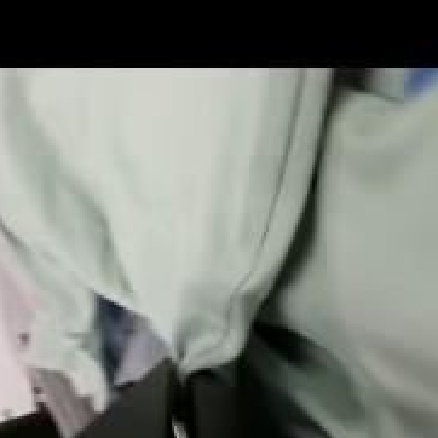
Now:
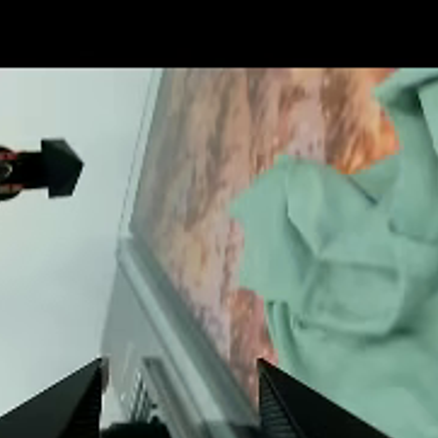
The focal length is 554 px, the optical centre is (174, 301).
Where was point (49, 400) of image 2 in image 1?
on the gripper
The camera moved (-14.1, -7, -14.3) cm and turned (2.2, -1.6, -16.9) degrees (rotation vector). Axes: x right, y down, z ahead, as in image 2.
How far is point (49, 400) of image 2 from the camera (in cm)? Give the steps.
In image 1: it moves with the camera, so can't triangulate
Depth by eye ≈ 16.7 cm
